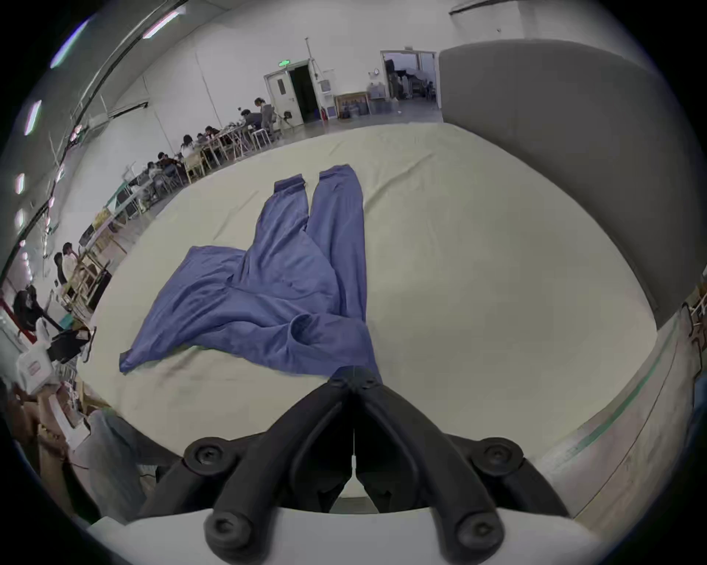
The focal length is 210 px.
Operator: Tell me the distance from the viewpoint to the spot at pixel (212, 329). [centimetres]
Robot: 27 centimetres
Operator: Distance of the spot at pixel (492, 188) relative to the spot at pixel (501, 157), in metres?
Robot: 0.31 metres
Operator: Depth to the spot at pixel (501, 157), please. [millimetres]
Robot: 522 millimetres
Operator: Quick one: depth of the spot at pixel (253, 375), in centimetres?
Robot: 23 centimetres
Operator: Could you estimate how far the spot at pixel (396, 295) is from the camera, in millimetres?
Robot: 266 millimetres
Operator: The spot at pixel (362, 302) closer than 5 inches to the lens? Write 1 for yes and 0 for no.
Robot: 0
